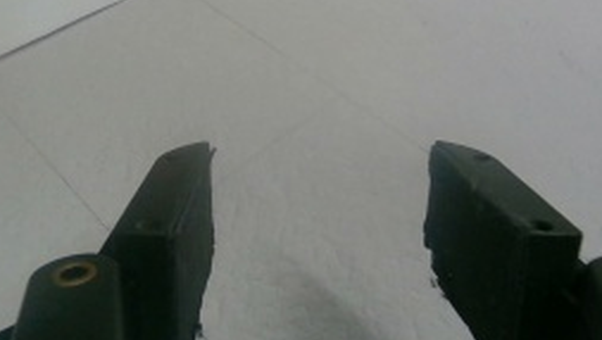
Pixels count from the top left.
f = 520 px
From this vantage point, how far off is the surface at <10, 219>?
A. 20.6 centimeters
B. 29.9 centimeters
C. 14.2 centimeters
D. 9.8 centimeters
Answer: C.
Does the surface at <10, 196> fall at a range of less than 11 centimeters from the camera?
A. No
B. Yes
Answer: A.
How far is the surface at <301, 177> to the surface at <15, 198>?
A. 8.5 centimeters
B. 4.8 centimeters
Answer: A.
